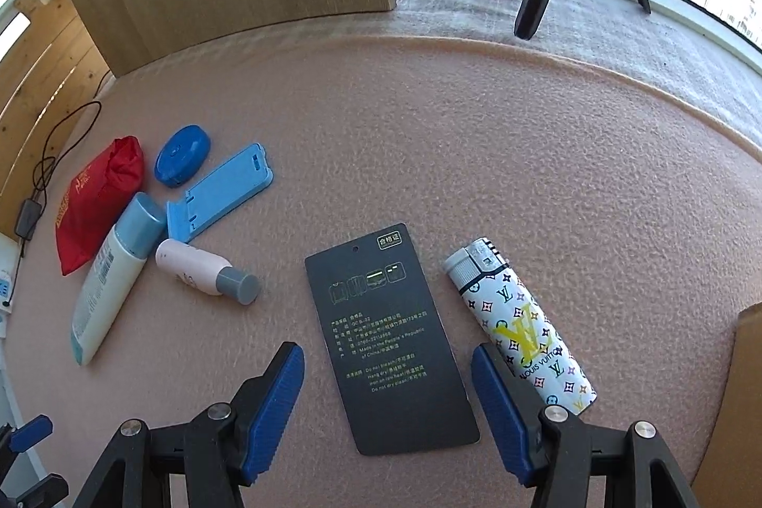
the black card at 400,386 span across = 4.9 cm
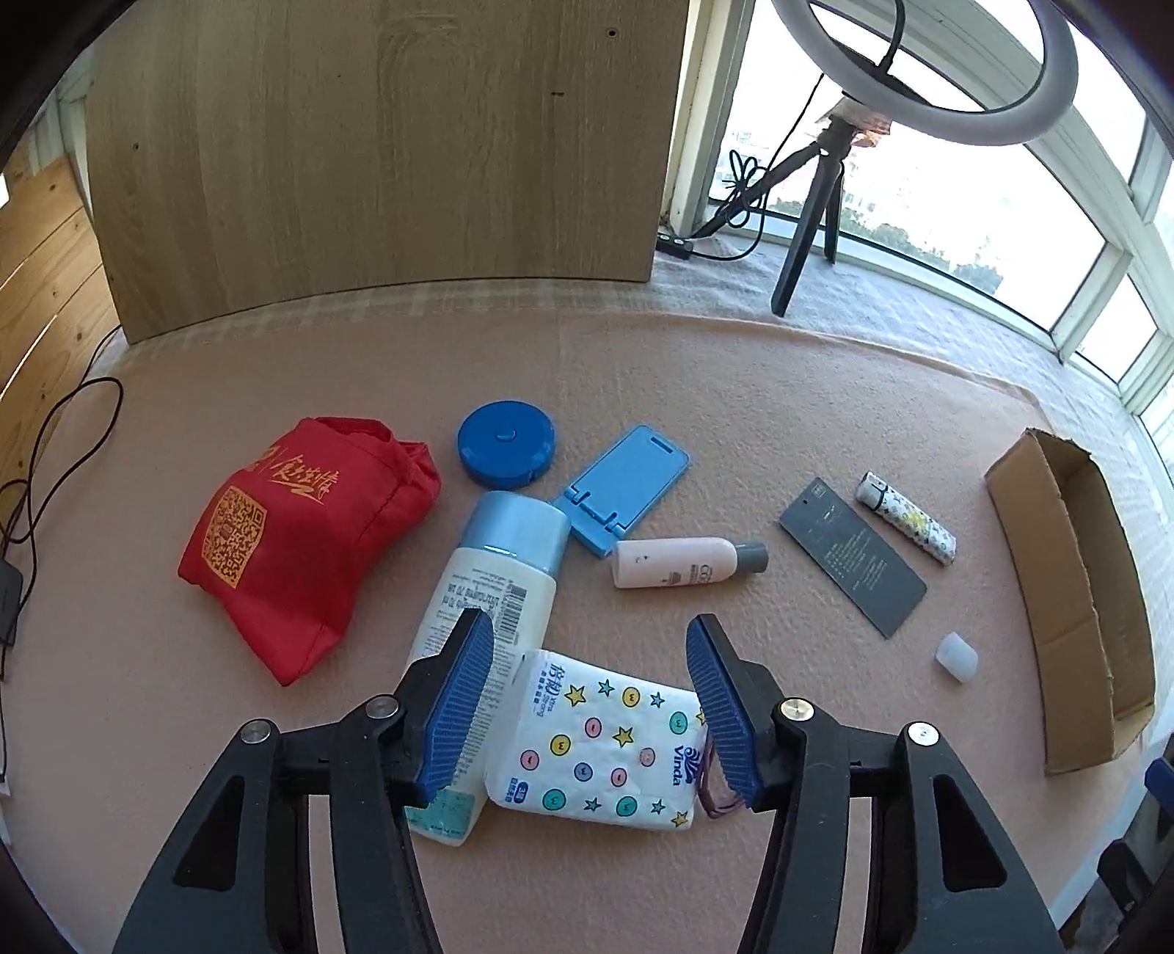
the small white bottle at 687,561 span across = 2.0 cm
